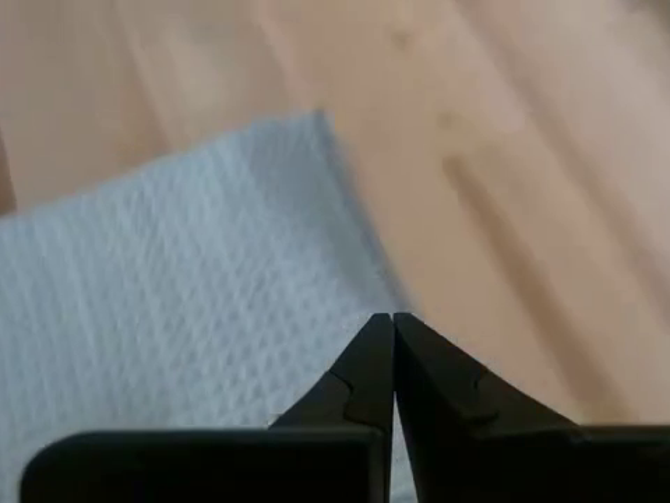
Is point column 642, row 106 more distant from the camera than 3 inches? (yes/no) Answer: Yes.
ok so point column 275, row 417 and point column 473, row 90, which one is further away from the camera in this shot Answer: point column 473, row 90
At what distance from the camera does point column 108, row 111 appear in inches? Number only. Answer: 8.9
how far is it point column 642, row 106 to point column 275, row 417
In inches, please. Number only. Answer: 7.9
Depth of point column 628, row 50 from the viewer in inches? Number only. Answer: 7.9
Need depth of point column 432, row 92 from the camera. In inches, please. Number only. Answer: 8.1
